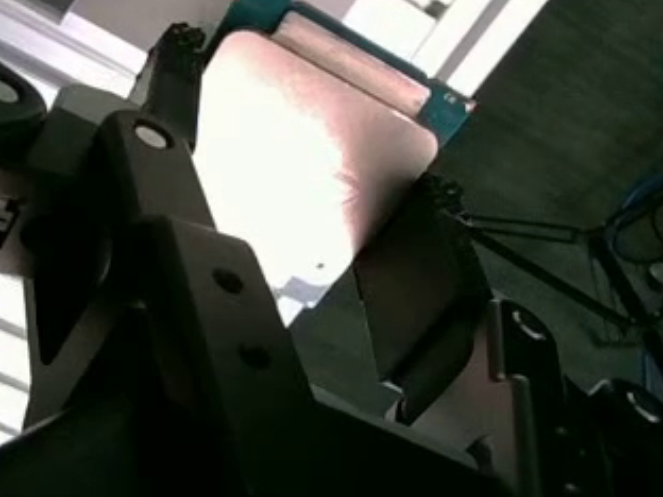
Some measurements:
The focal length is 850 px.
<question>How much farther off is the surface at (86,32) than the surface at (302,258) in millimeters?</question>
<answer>Around 222 millimeters</answer>
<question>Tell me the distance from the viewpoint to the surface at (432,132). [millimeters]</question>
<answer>Around 144 millimeters</answer>
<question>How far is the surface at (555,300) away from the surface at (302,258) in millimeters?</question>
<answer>Around 1474 millimeters</answer>
